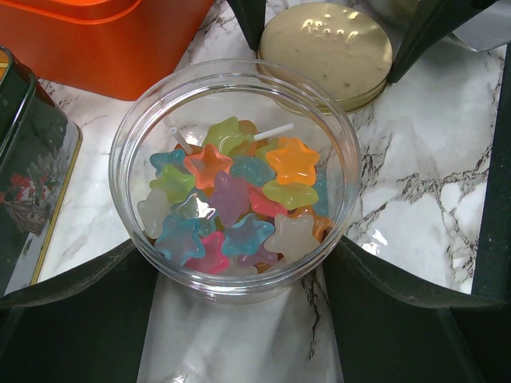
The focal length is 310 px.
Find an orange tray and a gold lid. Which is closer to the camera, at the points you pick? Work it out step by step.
Orange tray: at (110, 48), depth ≈ 15.3 cm
Gold lid: at (330, 43), depth ≈ 19.0 cm
Comparison: 15.3 < 19.0
Answer: orange tray
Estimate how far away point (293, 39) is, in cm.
19.2
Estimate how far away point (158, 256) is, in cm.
10.7
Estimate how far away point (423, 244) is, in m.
0.153
